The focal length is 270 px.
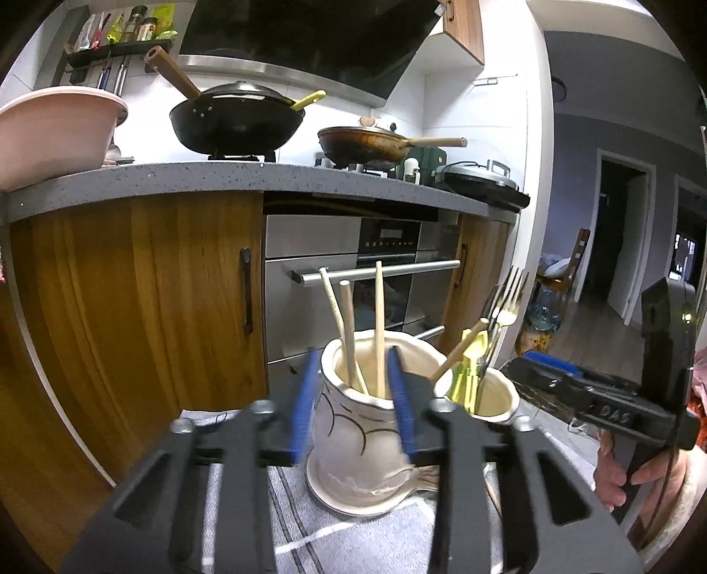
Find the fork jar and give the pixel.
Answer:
[494,397]

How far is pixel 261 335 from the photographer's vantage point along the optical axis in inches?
19.19

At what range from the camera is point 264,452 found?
6.6cm

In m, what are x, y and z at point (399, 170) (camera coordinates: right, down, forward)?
(0.222, -0.544, 1.140)

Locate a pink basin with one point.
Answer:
[53, 128]

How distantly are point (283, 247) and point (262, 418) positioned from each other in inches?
16.20

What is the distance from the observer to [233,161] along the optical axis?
1.083 ft

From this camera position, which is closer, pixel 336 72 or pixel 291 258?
pixel 291 258

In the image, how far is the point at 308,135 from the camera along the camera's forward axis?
959mm

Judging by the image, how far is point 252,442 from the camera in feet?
0.213

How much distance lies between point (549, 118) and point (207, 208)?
143.7cm

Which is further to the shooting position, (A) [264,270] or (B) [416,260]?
(B) [416,260]

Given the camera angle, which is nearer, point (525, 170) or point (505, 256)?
point (525, 170)

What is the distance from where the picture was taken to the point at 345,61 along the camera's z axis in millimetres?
790

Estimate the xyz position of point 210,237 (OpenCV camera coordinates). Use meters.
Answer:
(-0.215, -0.080, 0.376)

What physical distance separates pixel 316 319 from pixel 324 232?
0.596 feet

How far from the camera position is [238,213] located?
391mm

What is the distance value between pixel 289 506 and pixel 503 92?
4.922ft

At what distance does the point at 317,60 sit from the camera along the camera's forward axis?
750 millimetres

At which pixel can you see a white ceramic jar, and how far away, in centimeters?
(353, 445), 14.6 centimeters
